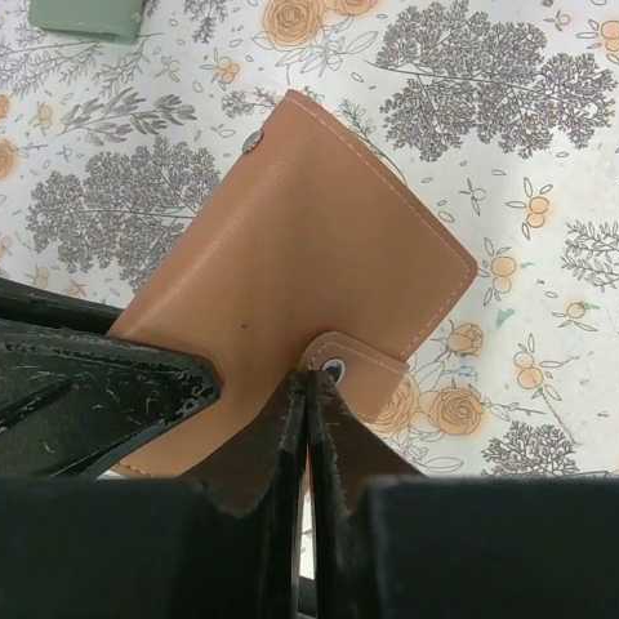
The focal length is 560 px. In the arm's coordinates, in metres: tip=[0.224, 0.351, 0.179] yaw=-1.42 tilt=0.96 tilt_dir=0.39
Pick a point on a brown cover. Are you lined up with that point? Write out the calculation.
Brown cover: pixel (315, 271)
Spot straight below the gripper: (409, 361)
Gap right in the picture: about 0.005 m (as if seen from straight overhead; perspective puts the point's pixel left of the landing spot)
Gap up in the picture: about 0.029 m
Picture right, in the arm's axes = (cos(yaw), sin(yaw)) = (cos(-1.42), sin(-1.42)) = (0.150, -0.989)
Picture up, in the arm's axes = (-sin(yaw), cos(yaw)) = (0.989, 0.150)
Move = gap right * picture right + gap up * picture up = 0.005 * (0.150, -0.989) + 0.029 * (0.989, 0.150) = (0.029, -0.001) m
Goal = tip + move = (0.224, 0.351) + (0.029, -0.001) = (0.253, 0.350) m
Length of the move = sqrt(0.029^2 + (-0.001)^2) = 0.029 m
Lined up (within 0.02 m)? 0.029 >= 0.02, so no
